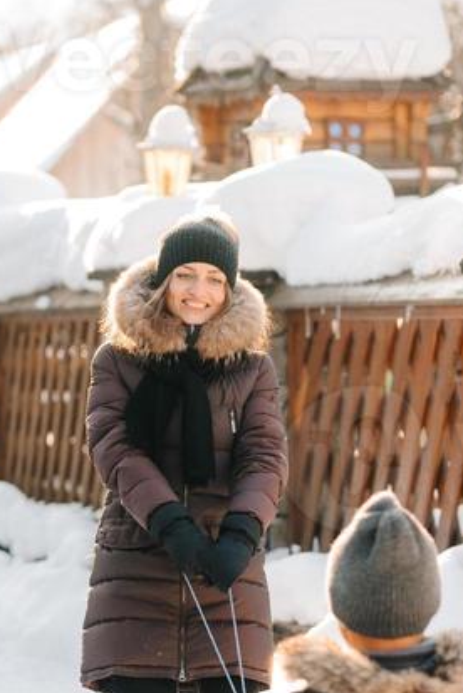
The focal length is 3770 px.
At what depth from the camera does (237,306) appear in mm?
8689

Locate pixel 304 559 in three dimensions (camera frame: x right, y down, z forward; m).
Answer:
(0.31, 0.90, 15.92)

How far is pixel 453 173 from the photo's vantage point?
33.7 m

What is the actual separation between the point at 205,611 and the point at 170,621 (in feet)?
0.27

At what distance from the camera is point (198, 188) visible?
20653 mm

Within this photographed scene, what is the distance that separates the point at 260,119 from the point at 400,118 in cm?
1056

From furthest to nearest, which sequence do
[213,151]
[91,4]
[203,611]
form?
[91,4] → [213,151] → [203,611]

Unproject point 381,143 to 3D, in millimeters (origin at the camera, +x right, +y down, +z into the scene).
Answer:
(1325, -1791, 33378)

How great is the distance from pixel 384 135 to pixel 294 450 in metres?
16.6

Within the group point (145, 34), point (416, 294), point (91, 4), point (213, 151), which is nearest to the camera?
point (416, 294)

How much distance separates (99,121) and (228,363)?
156 ft

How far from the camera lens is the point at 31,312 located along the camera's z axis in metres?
21.9

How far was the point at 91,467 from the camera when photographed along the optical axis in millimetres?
20297

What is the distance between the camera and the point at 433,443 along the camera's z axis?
48.8 feet

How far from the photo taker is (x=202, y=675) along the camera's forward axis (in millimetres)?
8541

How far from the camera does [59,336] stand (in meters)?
21.4

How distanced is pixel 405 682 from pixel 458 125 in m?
38.4

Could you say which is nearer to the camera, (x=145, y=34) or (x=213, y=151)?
(x=213, y=151)

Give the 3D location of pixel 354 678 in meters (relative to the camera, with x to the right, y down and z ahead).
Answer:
(0.19, 0.51, 5.79)

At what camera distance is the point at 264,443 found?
8.68 m

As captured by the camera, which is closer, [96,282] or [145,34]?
[96,282]

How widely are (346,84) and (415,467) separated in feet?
57.4

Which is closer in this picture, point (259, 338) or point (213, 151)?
point (259, 338)
